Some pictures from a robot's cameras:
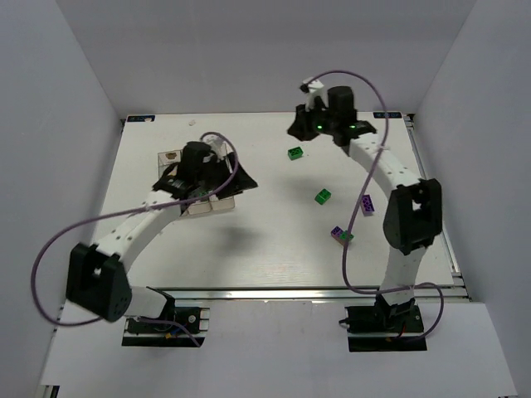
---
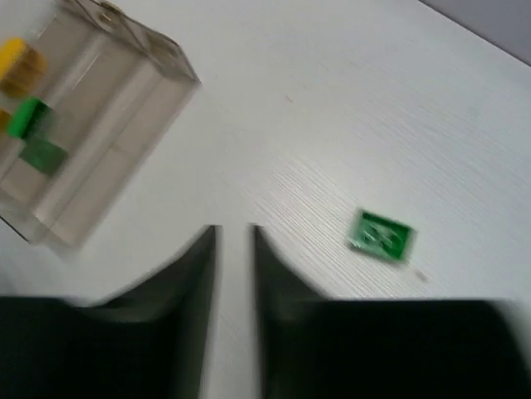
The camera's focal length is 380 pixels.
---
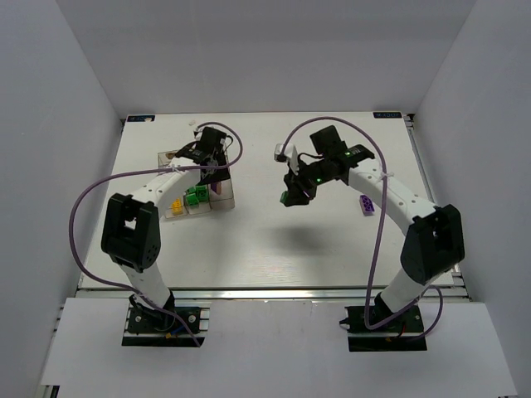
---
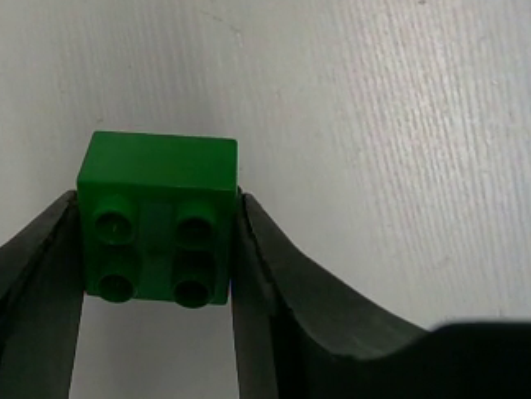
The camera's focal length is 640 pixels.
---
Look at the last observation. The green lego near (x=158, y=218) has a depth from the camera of 128 millimeters.
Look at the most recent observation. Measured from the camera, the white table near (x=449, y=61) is 291 millimeters away.
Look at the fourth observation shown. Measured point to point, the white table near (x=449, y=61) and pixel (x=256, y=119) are 89 millimeters apart.
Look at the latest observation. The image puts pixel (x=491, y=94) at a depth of 292 millimeters.
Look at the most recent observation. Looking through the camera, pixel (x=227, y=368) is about 316 millimeters away.
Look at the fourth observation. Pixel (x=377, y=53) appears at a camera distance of 292 millimeters.
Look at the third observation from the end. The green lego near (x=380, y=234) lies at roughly 331 millimeters from the camera.
